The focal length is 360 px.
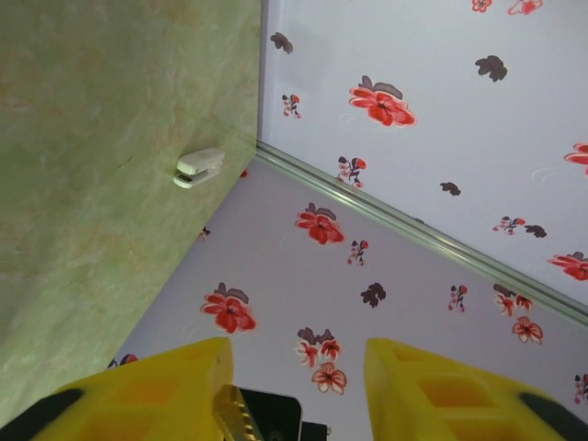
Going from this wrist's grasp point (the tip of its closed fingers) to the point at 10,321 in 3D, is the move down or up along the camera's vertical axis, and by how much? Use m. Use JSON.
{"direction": "down", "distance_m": 0.068}

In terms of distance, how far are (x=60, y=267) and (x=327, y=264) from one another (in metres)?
0.541

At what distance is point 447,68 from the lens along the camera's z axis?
501 mm

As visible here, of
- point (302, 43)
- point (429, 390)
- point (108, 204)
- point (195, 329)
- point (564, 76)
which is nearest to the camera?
point (429, 390)

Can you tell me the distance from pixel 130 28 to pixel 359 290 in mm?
649

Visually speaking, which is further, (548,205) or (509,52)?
(548,205)

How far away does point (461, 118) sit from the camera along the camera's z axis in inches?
22.01

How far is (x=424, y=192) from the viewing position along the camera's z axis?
2.458 feet

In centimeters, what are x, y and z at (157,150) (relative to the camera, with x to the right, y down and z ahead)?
(-16.8, -8.6, 44.3)

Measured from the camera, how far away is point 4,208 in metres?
0.279

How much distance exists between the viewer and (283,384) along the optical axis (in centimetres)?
70.6

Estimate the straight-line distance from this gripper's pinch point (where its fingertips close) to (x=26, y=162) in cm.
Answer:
28.6

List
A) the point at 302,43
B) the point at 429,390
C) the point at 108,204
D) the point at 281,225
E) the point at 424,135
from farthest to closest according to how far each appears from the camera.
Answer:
the point at 281,225
the point at 424,135
the point at 302,43
the point at 108,204
the point at 429,390

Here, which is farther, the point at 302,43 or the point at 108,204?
the point at 302,43

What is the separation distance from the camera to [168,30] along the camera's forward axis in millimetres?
354

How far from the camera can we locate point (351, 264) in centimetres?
81.6

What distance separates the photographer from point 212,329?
0.727 metres

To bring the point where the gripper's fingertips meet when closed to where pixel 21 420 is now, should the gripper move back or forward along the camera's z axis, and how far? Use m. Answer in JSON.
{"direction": "back", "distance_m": 0.039}

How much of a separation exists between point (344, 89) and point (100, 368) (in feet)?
2.081

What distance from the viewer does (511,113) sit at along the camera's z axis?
51.4 centimetres

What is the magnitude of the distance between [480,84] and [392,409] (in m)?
0.541

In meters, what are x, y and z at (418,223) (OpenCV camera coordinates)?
(0.290, 0.008, 0.839)

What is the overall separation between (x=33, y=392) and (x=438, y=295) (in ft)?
2.456

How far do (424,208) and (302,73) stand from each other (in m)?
0.391

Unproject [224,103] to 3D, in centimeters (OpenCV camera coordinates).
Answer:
(-10.7, -18.0, 55.7)

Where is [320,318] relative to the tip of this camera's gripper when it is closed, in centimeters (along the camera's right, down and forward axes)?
(5.4, 17.8, 66.8)

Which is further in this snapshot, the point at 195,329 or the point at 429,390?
the point at 195,329
